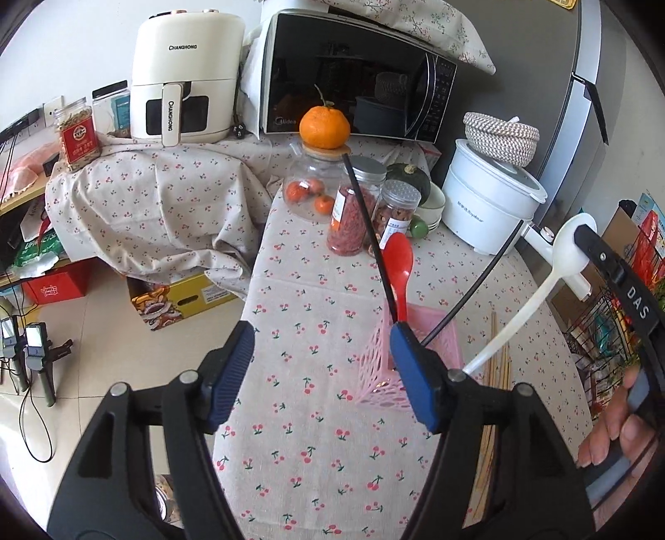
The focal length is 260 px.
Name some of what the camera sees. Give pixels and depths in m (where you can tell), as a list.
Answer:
- white spoon (571, 251)
- pink basket (445, 340): 0.214 m
- red spoon (398, 266): 0.201 m
- cherry-print tablecloth (316, 299): 0.331 m

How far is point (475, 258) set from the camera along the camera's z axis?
0.452 m

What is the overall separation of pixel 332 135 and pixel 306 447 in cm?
40.6

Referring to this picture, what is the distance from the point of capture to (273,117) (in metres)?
0.407

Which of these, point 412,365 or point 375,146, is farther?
point 375,146

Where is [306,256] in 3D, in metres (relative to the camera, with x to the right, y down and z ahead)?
(-0.023, -0.008, 0.385)

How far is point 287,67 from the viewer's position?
0.345 m

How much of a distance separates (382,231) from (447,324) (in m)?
0.186

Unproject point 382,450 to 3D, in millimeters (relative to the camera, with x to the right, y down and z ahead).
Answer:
(62, 193, 202)

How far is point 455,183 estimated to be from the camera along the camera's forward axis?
1.455 feet

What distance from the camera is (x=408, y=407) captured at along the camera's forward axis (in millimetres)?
232

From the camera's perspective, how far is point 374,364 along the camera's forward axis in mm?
206

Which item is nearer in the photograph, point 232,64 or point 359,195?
point 359,195

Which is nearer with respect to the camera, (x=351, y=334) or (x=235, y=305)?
(x=351, y=334)

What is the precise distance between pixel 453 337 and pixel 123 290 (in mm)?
836

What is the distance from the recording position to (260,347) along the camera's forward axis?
0.892ft

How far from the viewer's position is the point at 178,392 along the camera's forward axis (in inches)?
2.51

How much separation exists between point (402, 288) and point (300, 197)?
0.947 feet
